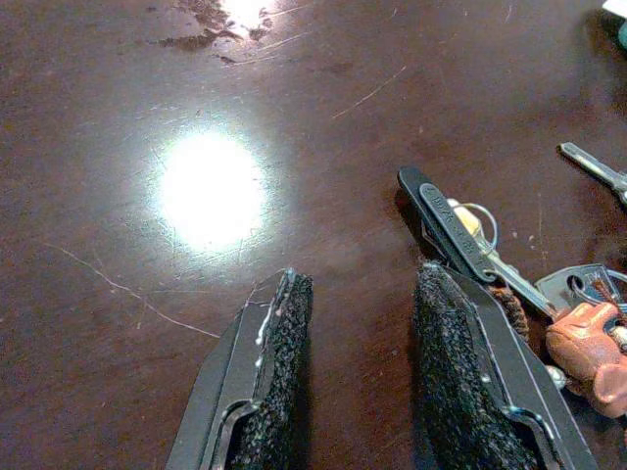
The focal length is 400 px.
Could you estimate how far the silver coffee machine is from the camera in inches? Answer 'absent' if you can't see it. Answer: absent
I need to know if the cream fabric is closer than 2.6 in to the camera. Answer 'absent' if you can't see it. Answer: absent
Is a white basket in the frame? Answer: No.
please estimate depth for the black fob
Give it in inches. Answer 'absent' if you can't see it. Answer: 4.6 in.
